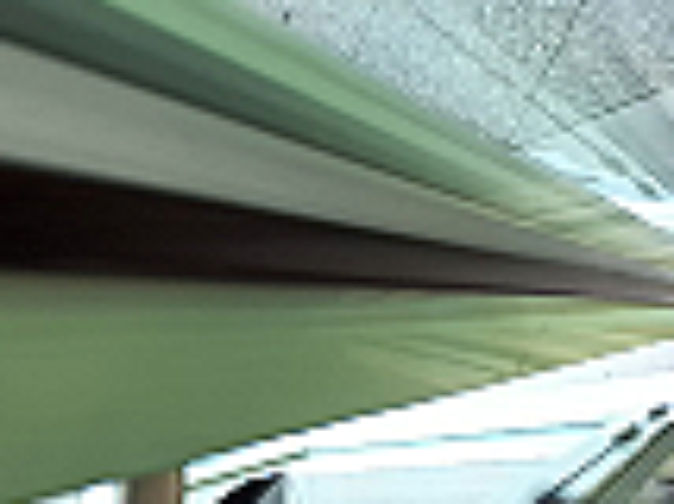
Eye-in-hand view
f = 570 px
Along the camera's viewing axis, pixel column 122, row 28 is 5.1 inches out.
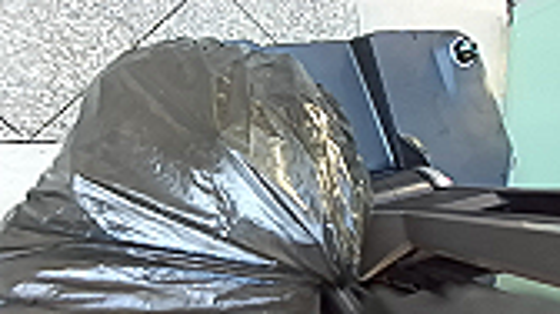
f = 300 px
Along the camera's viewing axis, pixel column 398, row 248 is 10.4 inches out.
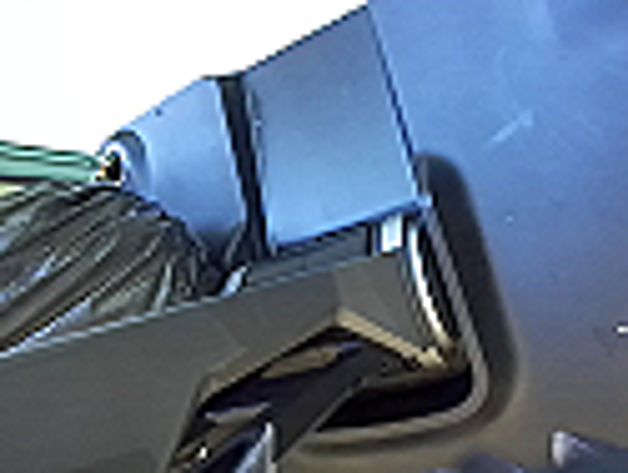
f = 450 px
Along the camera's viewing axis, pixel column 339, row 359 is 10.3 inches out.
